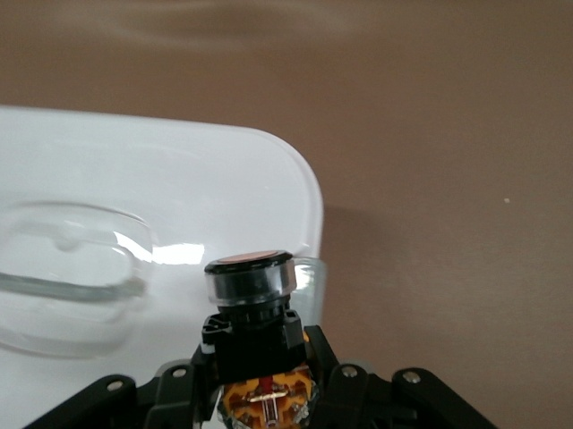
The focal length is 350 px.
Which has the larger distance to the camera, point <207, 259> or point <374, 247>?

Point <374, 247>

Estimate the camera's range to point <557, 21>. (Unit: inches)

16.2 in

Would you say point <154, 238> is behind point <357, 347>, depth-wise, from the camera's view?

No

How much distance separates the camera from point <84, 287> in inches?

8.7 in

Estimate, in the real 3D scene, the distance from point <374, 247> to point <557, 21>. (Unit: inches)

14.0 in

